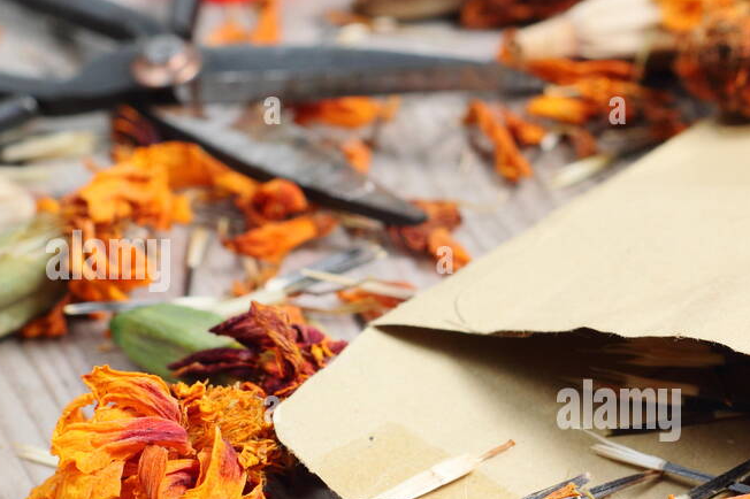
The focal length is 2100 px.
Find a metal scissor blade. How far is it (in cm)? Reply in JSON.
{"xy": [344, 73], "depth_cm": 25.1}
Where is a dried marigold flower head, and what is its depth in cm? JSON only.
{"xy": [163, 482], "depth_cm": 18.8}
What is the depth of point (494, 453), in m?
0.20
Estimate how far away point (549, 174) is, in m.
0.26
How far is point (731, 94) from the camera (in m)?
0.24
